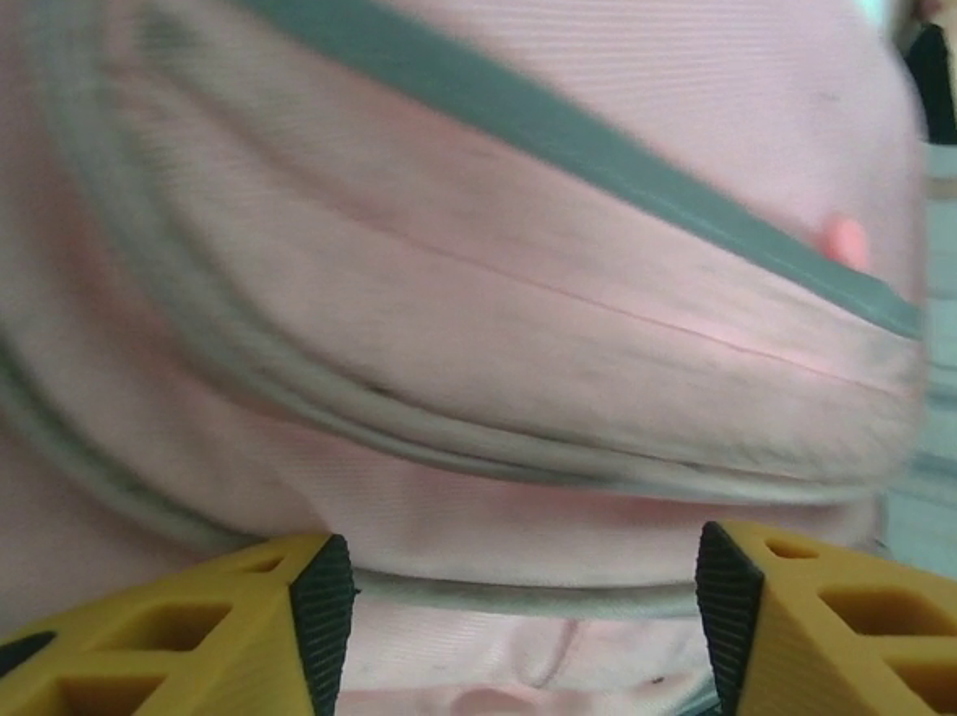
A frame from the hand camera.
Give the distance from the end effector fingertips to the bag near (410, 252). In cm, please. Return JSON.
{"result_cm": 4.9}
